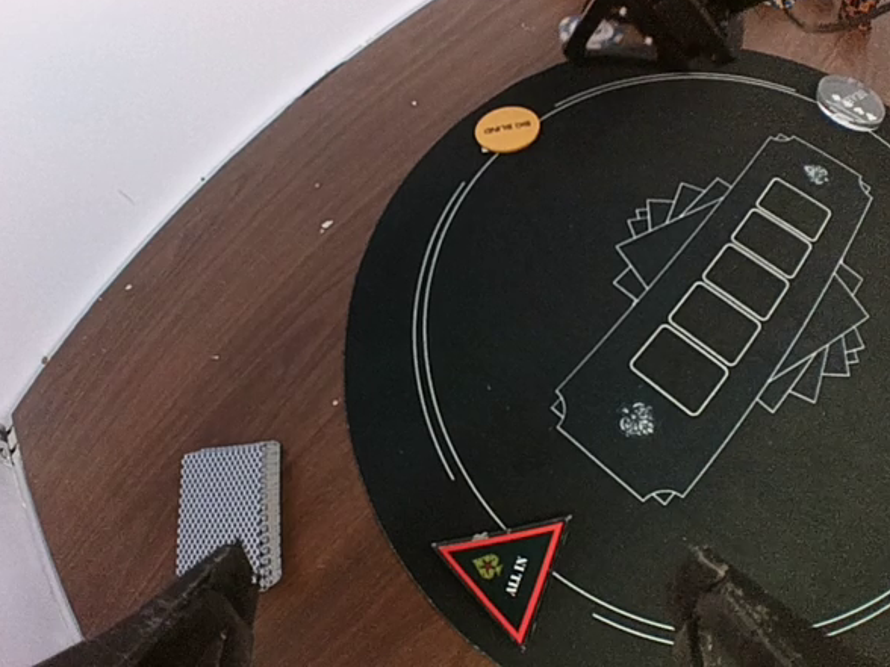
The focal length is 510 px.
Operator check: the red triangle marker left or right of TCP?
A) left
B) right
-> B
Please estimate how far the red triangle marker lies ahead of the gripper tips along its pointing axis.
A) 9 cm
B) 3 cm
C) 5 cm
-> A
